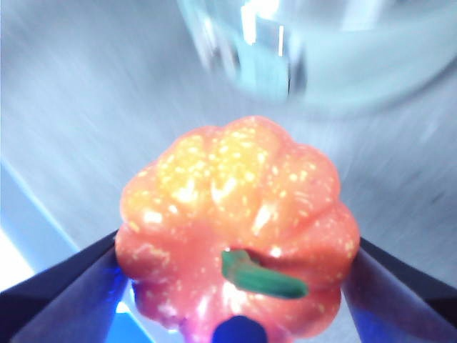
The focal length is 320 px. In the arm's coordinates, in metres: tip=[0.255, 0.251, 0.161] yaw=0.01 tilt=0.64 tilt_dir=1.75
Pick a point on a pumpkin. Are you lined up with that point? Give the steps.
Pumpkin: pixel (240, 229)
Spot straight below the gripper: (233, 232)
Gap right in the picture ≈ 0.007 m
Gap up in the picture ≈ -0.002 m
Picture right, in the arm's axes = (cos(yaw), sin(yaw)) = (cos(0.01), sin(0.01)) = (1.000, 0.010)
Picture up, in the arm's axes = (-sin(yaw), cos(yaw)) = (-0.010, 1.000)
Move = gap right × picture right + gap up × picture up = 0.007 × (1.000, 0.010) + (-0.002) × (-0.010, 1.000) = (0.007, -0.002) m
New position = tip + move = (0.255, 0.251) + (0.007, -0.002) = (0.262, 0.249) m
Distance to move = √(0.007² + (-0.002)²) = 0.007 m
Lined up (within 0.02 m)? 0.007 < 0.02, so yes
